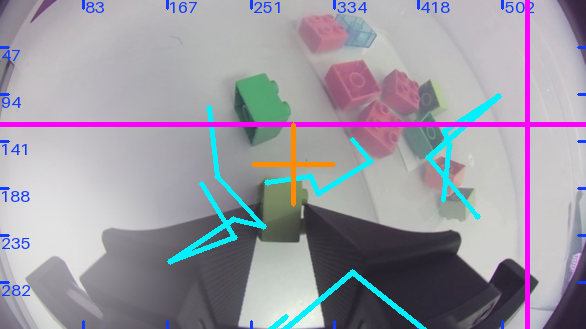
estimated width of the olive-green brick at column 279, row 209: 0.8 inches.
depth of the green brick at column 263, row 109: 4.3 inches.
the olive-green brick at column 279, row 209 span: 1.2 inches.
